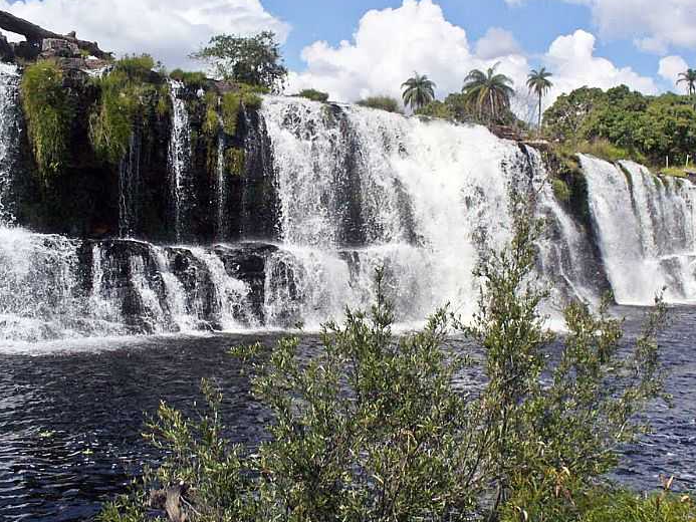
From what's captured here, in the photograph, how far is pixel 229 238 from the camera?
24493 millimetres

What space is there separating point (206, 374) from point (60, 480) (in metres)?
5.26

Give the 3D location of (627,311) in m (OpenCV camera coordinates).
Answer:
(10.22, 1.86, 26.82)

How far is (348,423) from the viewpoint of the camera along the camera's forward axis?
4799 mm

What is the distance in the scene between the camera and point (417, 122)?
28469mm

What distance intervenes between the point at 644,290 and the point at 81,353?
25.4m

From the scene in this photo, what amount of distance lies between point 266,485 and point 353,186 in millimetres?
21741

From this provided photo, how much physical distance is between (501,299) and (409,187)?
21.6m

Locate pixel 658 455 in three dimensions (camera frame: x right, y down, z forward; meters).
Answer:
(4.34, 2.72, 10.26)

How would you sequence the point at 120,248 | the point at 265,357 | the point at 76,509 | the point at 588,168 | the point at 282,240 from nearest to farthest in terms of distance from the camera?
the point at 265,357
the point at 76,509
the point at 120,248
the point at 282,240
the point at 588,168

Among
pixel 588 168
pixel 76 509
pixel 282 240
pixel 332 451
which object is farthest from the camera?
pixel 588 168

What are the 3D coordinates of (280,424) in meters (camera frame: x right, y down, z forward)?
(-0.44, 1.06, 4.84)

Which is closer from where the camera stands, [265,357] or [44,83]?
[265,357]

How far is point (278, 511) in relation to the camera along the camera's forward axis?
4685mm

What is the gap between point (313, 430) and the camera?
15.6ft

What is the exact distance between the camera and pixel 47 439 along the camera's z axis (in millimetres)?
10397

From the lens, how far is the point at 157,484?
8.72 meters

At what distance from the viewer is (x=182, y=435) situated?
500 centimetres

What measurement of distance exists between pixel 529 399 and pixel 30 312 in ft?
51.4

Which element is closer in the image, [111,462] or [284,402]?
[284,402]

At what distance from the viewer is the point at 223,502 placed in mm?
4812

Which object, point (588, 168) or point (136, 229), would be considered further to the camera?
point (588, 168)

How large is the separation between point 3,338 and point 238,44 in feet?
102
